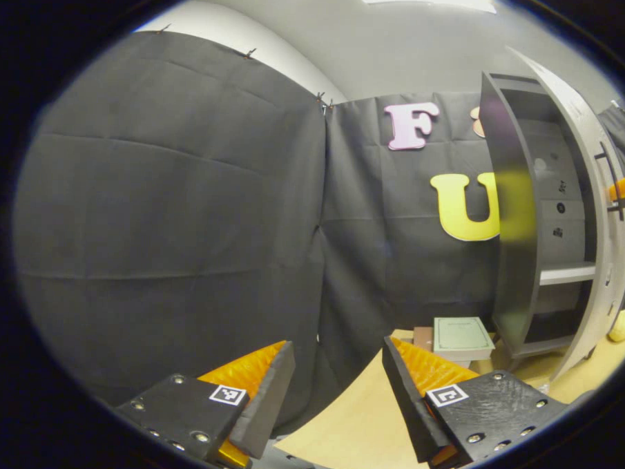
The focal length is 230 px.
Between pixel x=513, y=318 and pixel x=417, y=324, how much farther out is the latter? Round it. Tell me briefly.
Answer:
About 50 centimetres.
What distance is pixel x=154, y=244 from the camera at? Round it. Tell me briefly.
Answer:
The depth is 49 centimetres.
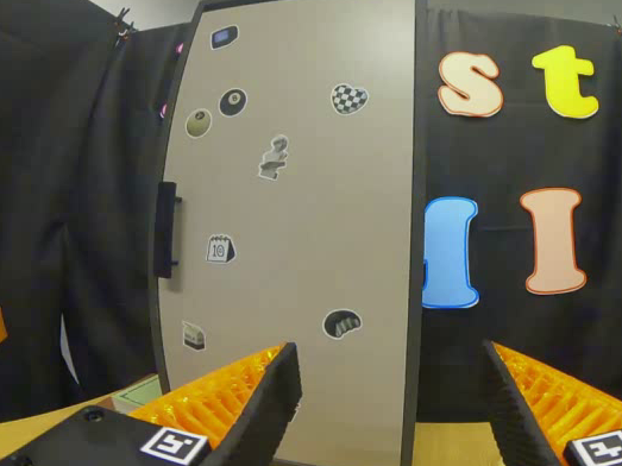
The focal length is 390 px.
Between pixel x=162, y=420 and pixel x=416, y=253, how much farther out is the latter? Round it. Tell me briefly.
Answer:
About 27 centimetres.
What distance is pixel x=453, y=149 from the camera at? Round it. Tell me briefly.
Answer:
The depth is 92 centimetres.
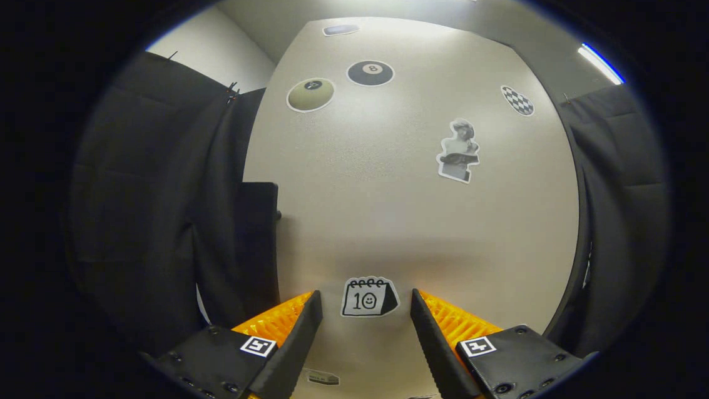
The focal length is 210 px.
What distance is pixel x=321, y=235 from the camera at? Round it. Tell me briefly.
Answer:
The depth is 14 centimetres.
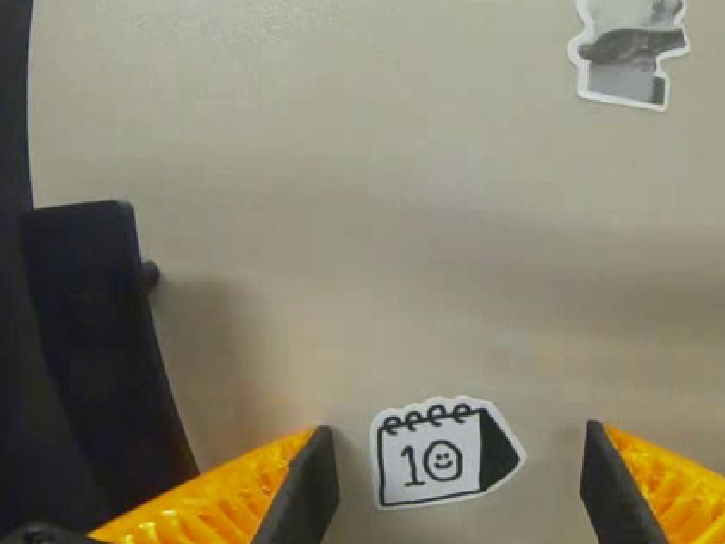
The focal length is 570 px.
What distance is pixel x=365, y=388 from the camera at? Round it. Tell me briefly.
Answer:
The depth is 15 centimetres.
